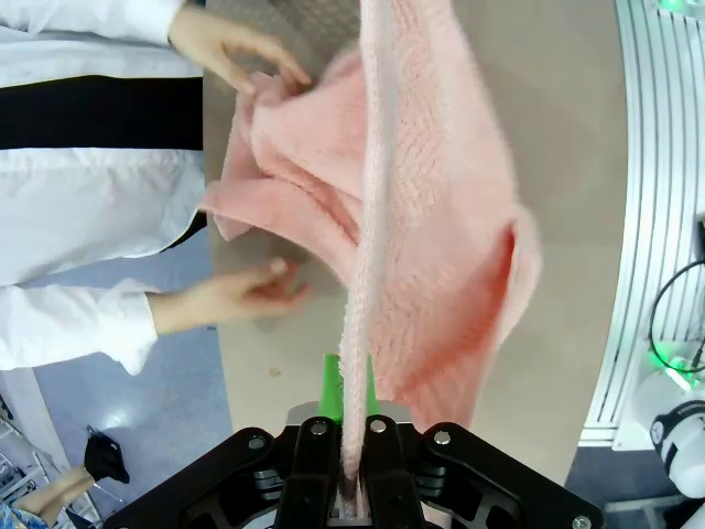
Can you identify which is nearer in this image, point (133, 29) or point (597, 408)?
point (133, 29)

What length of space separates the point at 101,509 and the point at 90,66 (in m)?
3.874

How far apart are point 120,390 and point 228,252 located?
207.8 centimetres

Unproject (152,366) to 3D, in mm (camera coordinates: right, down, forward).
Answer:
(-1078, 518, 1945)

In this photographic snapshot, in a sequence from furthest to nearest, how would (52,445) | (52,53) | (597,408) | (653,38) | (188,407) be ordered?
1. (52,445)
2. (188,407)
3. (597,408)
4. (653,38)
5. (52,53)

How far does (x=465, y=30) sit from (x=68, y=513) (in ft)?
12.167

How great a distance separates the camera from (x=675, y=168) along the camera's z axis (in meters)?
0.495

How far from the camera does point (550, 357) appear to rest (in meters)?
0.497

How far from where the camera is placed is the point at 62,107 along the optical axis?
1.125ft

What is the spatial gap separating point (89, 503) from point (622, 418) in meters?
3.974

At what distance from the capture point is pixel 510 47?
41.8 cm

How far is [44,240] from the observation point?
1.232ft

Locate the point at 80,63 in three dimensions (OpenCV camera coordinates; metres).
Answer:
(-0.323, -0.247, 0.353)

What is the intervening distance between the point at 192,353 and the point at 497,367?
1.657m

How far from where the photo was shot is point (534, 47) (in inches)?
16.09

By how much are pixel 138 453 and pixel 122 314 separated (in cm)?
242.2

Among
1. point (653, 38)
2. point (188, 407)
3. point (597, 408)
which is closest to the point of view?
point (653, 38)

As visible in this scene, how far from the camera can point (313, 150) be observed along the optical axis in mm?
460

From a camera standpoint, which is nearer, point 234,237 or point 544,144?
point 544,144

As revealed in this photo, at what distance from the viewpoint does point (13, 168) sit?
0.300 meters

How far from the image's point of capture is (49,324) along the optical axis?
1.243 ft

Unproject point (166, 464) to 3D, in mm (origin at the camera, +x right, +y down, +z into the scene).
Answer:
(-1169, 1226, 2144)

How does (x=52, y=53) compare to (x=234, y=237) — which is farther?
(x=234, y=237)
